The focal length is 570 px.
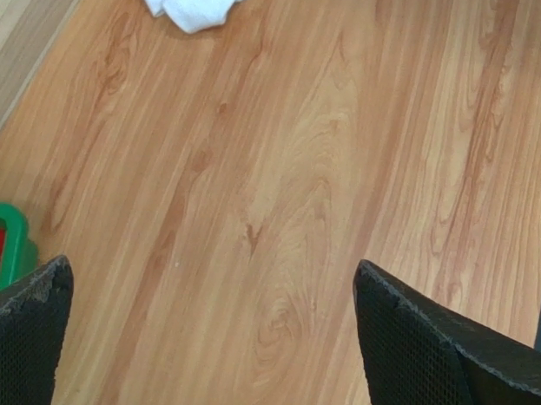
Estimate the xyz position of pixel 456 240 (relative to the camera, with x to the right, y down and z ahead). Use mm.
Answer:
(132, 27, 418)

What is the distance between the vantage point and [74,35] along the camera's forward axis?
492 mm

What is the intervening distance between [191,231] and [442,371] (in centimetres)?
34.5

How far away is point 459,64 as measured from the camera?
46.3 centimetres

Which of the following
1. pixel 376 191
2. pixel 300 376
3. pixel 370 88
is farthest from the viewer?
pixel 370 88

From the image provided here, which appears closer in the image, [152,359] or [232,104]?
[152,359]

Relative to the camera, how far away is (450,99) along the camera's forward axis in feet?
1.489

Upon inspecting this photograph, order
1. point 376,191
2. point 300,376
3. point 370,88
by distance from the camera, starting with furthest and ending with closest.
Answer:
point 370,88
point 376,191
point 300,376

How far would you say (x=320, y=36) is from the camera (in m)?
0.478

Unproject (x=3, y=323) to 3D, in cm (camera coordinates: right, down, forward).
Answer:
(-4.8, 2.2, 9.6)

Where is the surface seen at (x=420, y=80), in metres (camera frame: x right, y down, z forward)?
(0.118, -0.097, 0.460)

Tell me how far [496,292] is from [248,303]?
0.171 meters

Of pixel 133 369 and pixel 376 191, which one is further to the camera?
pixel 376 191

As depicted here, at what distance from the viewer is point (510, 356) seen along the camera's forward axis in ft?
0.299

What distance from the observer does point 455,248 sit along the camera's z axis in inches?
16.37

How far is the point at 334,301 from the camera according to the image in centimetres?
40.7

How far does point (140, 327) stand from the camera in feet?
1.334

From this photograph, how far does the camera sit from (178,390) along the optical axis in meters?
0.391

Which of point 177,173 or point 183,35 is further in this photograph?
point 183,35

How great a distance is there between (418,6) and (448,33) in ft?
0.114

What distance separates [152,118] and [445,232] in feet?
0.803

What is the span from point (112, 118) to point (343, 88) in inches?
7.55
